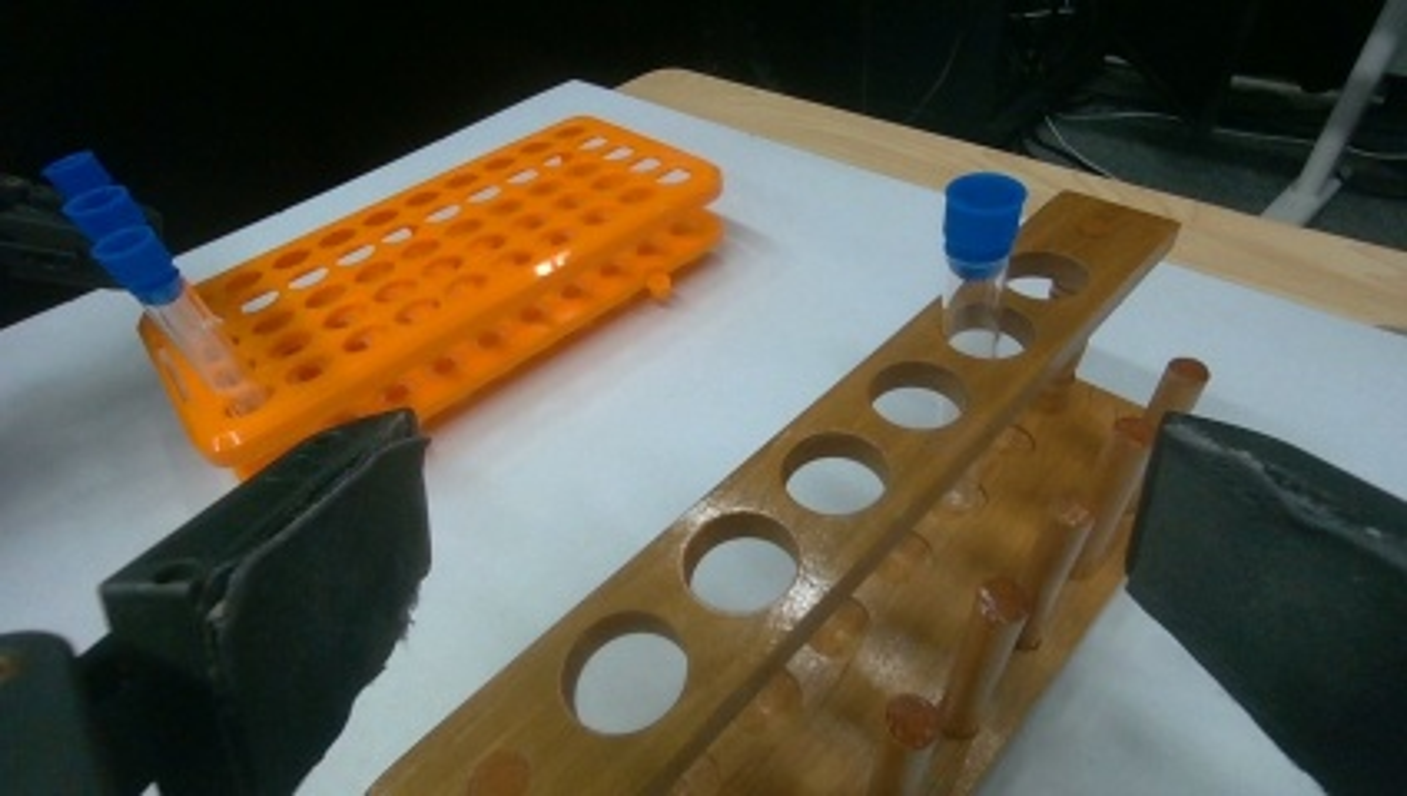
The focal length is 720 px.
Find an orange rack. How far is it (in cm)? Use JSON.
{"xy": [393, 310], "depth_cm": 28.8}
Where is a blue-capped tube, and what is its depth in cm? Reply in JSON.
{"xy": [131, 250], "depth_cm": 20.4}
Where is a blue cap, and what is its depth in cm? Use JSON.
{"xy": [983, 194], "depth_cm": 15.3}
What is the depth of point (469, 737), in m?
0.12
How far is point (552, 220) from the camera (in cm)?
32.7
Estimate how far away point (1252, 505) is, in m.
0.07
